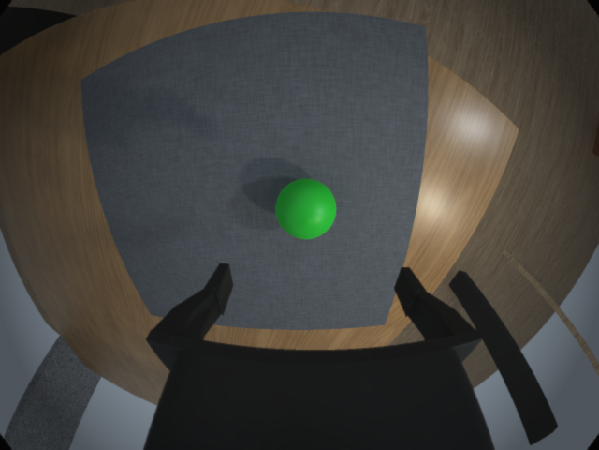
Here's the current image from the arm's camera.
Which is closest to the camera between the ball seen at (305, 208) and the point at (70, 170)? the ball seen at (305, 208)
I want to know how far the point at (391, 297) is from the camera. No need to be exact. roughly 299mm
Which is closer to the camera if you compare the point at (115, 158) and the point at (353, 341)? the point at (115, 158)
